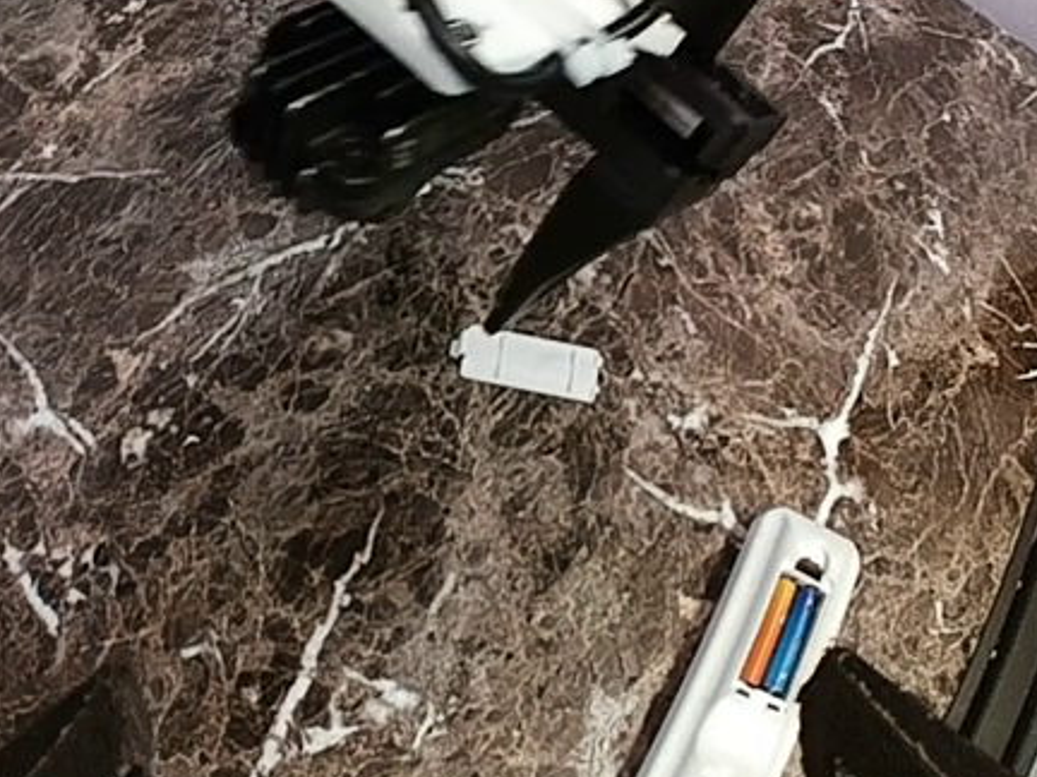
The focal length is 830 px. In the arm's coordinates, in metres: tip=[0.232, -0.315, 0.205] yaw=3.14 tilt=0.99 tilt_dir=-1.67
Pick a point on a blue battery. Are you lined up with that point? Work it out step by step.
Blue battery: at (802, 615)
Going straight down, the gripper lands at: (395, 732)
Error right in the picture ≈ 0.149 m
Error up in the picture ≈ 0.034 m
Picture right, in the arm's axes = (cos(yaw), sin(yaw)) = (cos(3.14), sin(3.14)) = (-1.000, 0.002)
Picture up, in the arm's axes = (-sin(yaw), cos(yaw)) = (-0.002, -1.000)
Move = error right * picture right + error up * picture up = 0.149 * (-1.000, 0.002) + 0.034 * (-0.002, -1.000) = (-0.149, -0.034) m
New position = tip + move = (0.232, -0.315) + (-0.149, -0.034) = (0.083, -0.349) m
Length of the move = sqrt((-0.149)^2 + (-0.034)^2) = 0.153 m
Lined up (within 0.02 m)? 0.153 >= 0.02, so no
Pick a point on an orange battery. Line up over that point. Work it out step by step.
Orange battery: at (754, 670)
Going straight down, the gripper lands at: (395, 732)
Error right in the picture ≈ 0.126 m
Error up in the picture ≈ 0.015 m
Picture right, in the arm's axes = (cos(yaw), sin(yaw)) = (cos(3.14), sin(3.14)) = (-1.000, 0.002)
Picture up, in the arm's axes = (-sin(yaw), cos(yaw)) = (-0.002, -1.000)
Move = error right * picture right + error up * picture up = 0.126 * (-1.000, 0.002) + 0.015 * (-0.002, -1.000) = (-0.126, -0.015) m
New position = tip + move = (0.232, -0.315) + (-0.126, -0.015) = (0.106, -0.330) m
Length of the move = sqrt((-0.126)^2 + (-0.015)^2) = 0.127 m
Lined up already (within 0.02 m)? 0.127 >= 0.02, so no
